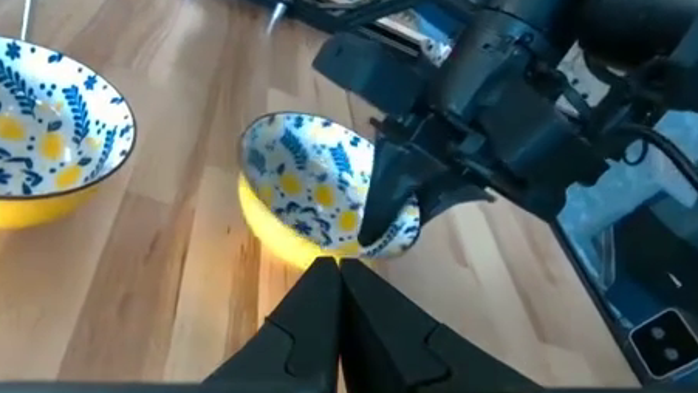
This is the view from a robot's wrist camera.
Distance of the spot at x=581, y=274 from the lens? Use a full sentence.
The estimated depth of the spot at x=581, y=274 from the camera is 50.1 centimeters.
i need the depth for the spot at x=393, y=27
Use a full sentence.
The spot at x=393, y=27 appears at a camera distance of 73.1 centimeters.
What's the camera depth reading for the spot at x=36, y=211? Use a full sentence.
From the look of it, the spot at x=36, y=211 is 20.1 centimeters from the camera.
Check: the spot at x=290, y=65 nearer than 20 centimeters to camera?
nope
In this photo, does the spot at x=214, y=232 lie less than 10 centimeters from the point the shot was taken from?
nope
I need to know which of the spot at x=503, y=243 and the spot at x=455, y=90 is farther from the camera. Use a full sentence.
Out of the spot at x=503, y=243 and the spot at x=455, y=90, the one further from the camera is the spot at x=503, y=243.
